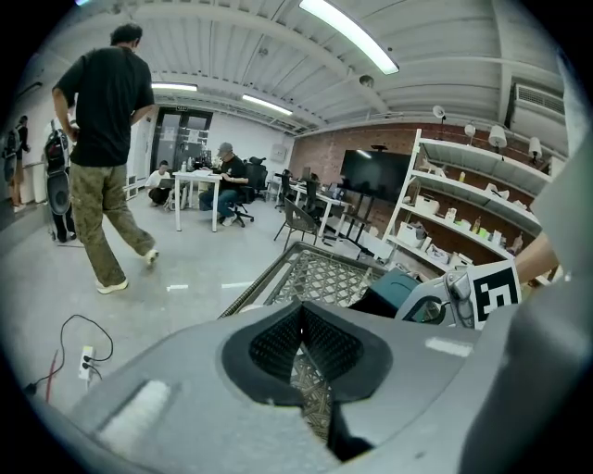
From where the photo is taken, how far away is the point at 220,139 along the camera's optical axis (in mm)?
3419

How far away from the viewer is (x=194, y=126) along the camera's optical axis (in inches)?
117.25

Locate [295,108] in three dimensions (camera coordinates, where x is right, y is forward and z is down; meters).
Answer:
(-0.080, 2.919, -3.224)

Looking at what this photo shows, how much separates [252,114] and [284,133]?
1269 millimetres

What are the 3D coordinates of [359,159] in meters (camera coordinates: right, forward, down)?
(1.012, 2.041, -1.211)

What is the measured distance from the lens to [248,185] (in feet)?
6.851

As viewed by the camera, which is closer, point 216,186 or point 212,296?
point 212,296

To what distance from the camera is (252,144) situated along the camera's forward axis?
3902mm

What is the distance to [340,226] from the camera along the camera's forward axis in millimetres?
2879

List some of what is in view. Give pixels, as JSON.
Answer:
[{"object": "person", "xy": [104, 139]}]

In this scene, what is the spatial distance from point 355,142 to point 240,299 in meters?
3.506

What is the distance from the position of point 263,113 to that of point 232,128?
105.6cm

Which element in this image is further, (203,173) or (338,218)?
(338,218)

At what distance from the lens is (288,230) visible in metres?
2.526

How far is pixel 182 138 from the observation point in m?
2.970

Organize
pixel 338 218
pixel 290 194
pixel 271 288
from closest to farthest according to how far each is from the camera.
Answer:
pixel 271 288 < pixel 338 218 < pixel 290 194

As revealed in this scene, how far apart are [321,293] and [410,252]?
2.206m

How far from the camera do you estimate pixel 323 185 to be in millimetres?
3409
